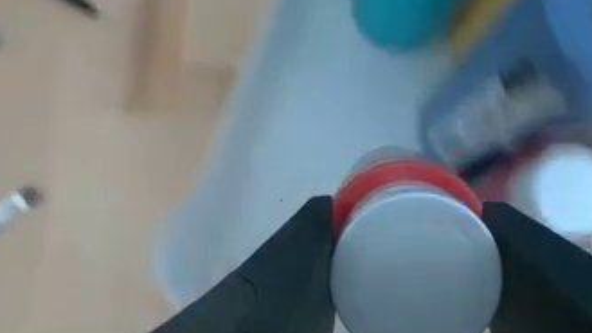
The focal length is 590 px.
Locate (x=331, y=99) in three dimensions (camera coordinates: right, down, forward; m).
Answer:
(0.017, -0.031, 0.272)

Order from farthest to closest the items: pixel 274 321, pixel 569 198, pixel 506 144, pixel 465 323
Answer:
1. pixel 506 144
2. pixel 569 198
3. pixel 465 323
4. pixel 274 321

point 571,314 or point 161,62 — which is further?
point 161,62

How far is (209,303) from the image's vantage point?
68 millimetres

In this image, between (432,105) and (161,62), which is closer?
(432,105)

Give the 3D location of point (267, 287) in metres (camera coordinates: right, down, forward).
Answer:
(-0.003, 0.014, 0.071)

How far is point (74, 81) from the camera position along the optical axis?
0.895 ft

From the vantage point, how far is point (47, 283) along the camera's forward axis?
0.258m

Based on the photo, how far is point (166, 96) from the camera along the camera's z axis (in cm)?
27.3

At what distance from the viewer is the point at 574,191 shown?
166 millimetres

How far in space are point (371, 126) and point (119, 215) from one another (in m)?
0.118

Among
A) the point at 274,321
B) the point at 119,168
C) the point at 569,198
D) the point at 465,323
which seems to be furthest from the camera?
the point at 119,168

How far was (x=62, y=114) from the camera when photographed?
0.270m

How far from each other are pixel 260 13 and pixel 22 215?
13.7 centimetres

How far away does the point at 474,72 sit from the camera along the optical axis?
0.191 meters

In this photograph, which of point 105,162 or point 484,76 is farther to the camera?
point 105,162

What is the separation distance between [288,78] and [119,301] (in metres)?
0.122

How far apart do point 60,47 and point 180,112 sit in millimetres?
62

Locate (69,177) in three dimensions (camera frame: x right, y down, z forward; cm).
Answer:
(-9.7, 0.4, 26.5)

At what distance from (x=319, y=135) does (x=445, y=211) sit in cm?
18.4

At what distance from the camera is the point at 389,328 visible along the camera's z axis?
8.9 cm

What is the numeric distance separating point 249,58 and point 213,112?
3.1 centimetres

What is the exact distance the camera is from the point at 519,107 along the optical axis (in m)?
0.171
